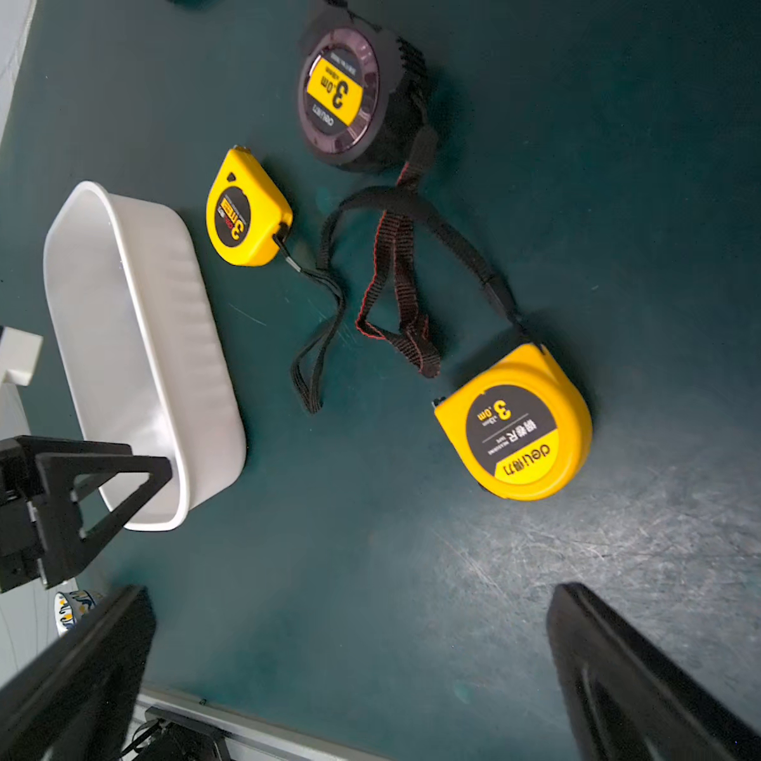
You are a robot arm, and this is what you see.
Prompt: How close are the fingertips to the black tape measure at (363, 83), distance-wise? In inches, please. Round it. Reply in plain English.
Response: 8 inches.

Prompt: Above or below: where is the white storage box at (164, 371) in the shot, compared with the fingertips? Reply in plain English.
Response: In the shot, the white storage box at (164, 371) is above the fingertips.

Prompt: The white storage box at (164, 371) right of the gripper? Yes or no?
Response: No

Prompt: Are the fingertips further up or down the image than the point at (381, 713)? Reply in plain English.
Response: The fingertips are further up in the image.

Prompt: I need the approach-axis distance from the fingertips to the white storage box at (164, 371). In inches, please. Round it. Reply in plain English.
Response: 8 inches ahead.

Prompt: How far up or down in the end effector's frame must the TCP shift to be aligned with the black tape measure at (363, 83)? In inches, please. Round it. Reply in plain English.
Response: Move the gripper 4 inches up.

